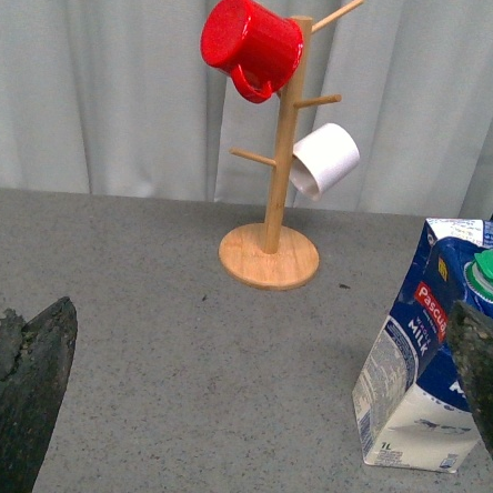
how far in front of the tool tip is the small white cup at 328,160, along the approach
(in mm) 397 mm
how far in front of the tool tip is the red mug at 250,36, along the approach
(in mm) 330 mm
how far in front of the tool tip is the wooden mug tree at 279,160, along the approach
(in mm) 396 mm
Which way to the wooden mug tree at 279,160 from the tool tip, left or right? right
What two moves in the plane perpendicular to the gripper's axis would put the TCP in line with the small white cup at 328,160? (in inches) right 5 in / down 4 in
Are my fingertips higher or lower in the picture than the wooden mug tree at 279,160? lower
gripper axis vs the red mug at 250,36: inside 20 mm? no
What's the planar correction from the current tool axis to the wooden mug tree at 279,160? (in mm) right 62 mm / down 110 mm
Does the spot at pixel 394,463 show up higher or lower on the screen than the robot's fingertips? lower
